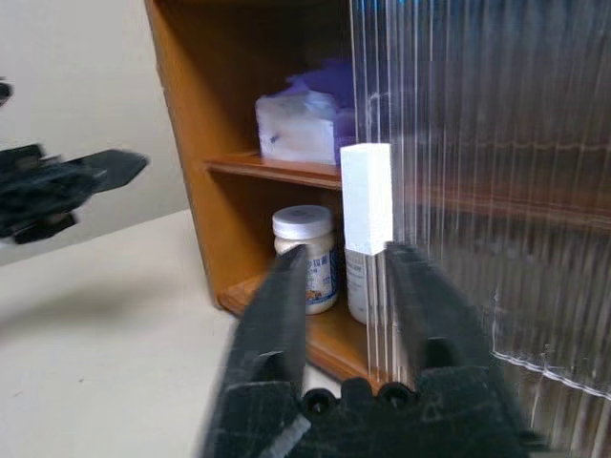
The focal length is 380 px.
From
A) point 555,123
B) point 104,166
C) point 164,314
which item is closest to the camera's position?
point 555,123

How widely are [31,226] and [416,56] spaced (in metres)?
0.266

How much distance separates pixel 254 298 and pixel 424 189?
0.425 feet

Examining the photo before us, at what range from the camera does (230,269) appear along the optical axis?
15.56 inches

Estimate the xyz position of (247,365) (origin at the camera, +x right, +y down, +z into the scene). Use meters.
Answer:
(-0.010, 0.027, 0.072)

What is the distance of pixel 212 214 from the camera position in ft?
1.212

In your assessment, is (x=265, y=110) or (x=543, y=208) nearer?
(x=543, y=208)

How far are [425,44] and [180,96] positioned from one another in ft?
0.746

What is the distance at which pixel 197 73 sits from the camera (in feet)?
1.098

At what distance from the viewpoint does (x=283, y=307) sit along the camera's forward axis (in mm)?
86

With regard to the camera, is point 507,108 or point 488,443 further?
point 507,108

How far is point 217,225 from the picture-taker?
37.6 centimetres

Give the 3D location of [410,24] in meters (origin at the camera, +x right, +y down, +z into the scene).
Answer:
(0.051, -0.094, 0.172)

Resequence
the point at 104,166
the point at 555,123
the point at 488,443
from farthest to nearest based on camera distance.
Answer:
the point at 104,166, the point at 555,123, the point at 488,443

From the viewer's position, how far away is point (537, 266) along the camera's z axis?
0.161 metres

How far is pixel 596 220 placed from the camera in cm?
14.3

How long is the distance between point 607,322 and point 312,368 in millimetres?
193

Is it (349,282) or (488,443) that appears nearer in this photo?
(488,443)

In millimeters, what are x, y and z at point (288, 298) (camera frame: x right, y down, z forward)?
(-3, 17, 90)

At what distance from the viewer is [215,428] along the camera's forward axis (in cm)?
6.1

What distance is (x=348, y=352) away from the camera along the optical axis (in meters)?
0.272

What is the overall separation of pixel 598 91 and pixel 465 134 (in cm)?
4.9

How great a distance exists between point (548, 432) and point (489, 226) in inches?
4.04
